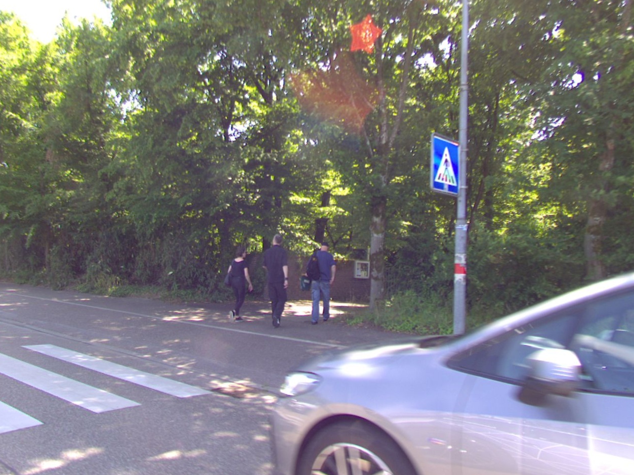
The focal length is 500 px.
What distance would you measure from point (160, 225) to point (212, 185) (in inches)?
89.0

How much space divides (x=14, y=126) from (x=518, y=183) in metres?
21.3

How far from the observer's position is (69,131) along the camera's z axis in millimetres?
17624

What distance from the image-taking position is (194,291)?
50.5ft

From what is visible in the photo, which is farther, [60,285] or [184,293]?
[60,285]

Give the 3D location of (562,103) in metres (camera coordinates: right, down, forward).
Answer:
(3.82, -2.04, 8.34)

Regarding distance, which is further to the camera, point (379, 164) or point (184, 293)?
point (184, 293)

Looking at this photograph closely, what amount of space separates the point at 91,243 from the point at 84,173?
2620 millimetres

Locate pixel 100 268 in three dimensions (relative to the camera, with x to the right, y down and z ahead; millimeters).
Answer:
(-7982, 1094, 17922)

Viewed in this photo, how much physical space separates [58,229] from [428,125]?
14.5 metres

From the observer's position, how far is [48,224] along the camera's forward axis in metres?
18.5

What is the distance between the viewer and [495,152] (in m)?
24.2

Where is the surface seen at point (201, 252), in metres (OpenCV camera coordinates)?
(-3.71, 0.47, 15.81)

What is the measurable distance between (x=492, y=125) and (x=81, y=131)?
733 inches

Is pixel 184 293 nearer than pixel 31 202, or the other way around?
pixel 184 293

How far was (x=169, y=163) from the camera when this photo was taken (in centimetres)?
1407

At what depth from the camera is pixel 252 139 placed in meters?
15.6

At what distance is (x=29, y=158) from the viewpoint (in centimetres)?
2017

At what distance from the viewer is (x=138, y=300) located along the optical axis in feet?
48.6

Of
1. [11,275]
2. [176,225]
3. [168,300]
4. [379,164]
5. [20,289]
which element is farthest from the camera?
[11,275]

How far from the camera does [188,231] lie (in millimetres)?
17681

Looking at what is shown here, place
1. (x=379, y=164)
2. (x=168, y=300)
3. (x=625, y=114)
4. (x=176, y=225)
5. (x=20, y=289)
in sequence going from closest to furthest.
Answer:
(x=625, y=114)
(x=379, y=164)
(x=168, y=300)
(x=176, y=225)
(x=20, y=289)

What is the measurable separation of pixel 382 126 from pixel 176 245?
7.68 meters
